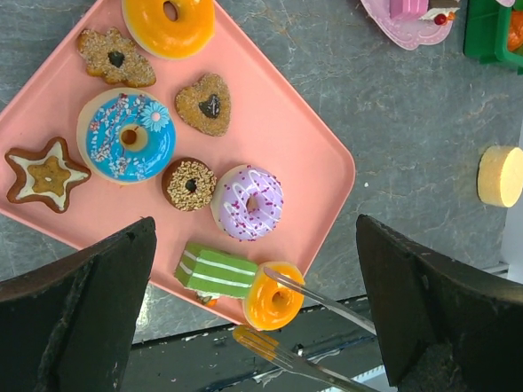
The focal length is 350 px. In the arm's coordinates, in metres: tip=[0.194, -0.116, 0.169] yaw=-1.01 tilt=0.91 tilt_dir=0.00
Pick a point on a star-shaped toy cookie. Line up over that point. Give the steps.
Star-shaped toy cookie: pixel (47, 174)
Where the gripper would land: (145, 182)
Offset right in the image ≈ -0.068 m
Offset up in the image ≈ 0.013 m
Image right, in the arm's axes = (cos(yaw), sin(yaw)) = (cos(-1.01), sin(-1.01)) = (0.532, -0.847)
Image up, in the arm's axes = (-sin(yaw), cos(yaw)) = (0.847, 0.532)
Move = offset right · image right + offset up · image up = -0.068 · (0.532, -0.847) + 0.013 · (0.847, 0.532) = (-0.025, 0.065) m
Target = tip + move = (0.194, -0.116) + (-0.025, 0.065) = (0.169, -0.051) m
Distance to move = √((-0.025)² + 0.065²) = 0.070 m
Lined up already (within 0.02 m)? 0.070 ≥ 0.02, so no
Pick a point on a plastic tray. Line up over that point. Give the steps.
Plastic tray: pixel (276, 134)
Where the gripper would land: (145, 182)
Offset right in the image ≈ 0.133 m
Offset up in the image ≈ 0.038 m
Image right, in the arm's axes = (cos(yaw), sin(yaw)) = (cos(-1.01), sin(-1.01)) = (0.532, -0.847)
Image up, in the arm's axes = (-sin(yaw), cos(yaw)) = (0.847, 0.532)
Move = offset right · image right + offset up · image up = 0.133 · (0.532, -0.847) + 0.038 · (0.847, 0.532) = (0.103, -0.092) m
Target = tip + move = (0.194, -0.116) + (0.103, -0.092) = (0.297, -0.208) m
Distance to move = √(0.103² + (-0.092)²) = 0.138 m
Lined up already (within 0.02 m)? 0.138 ≥ 0.02, so no
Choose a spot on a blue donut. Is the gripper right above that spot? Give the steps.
Blue donut: pixel (124, 129)
Where the gripper would land: (145, 182)
Offset right in the image ≈ -0.018 m
Offset up in the image ≈ 0.043 m
Image right, in the arm's axes = (cos(yaw), sin(yaw)) = (cos(-1.01), sin(-1.01)) = (0.532, -0.847)
Image up, in the arm's axes = (-sin(yaw), cos(yaw)) = (0.847, 0.532)
Move = offset right · image right + offset up · image up = -0.018 · (0.532, -0.847) + 0.043 · (0.847, 0.532) = (0.027, 0.038) m
Target = tip + move = (0.194, -0.116) + (0.027, 0.038) = (0.221, -0.078) m
Distance to move = √(0.027² + 0.038²) = 0.047 m
Lined up (within 0.02 m)? 0.047 ≥ 0.02, so no
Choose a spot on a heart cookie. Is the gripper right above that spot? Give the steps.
Heart cookie: pixel (202, 103)
Where the gripper would land: (145, 182)
Offset right in the image ≈ 0.047 m
Offset up in the image ≈ 0.065 m
Image right, in the arm's axes = (cos(yaw), sin(yaw)) = (cos(-1.01), sin(-1.01)) = (0.532, -0.847)
Image up, in the arm's axes = (-sin(yaw), cos(yaw)) = (0.847, 0.532)
Move = offset right · image right + offset up · image up = 0.047 · (0.532, -0.847) + 0.065 · (0.847, 0.532) = (0.080, -0.005) m
Target = tip + move = (0.194, -0.116) + (0.080, -0.005) = (0.274, -0.121) m
Distance to move = √(0.080² + (-0.005)²) = 0.080 m
Lined up (within 0.02 m)? 0.080 ≥ 0.02, so no
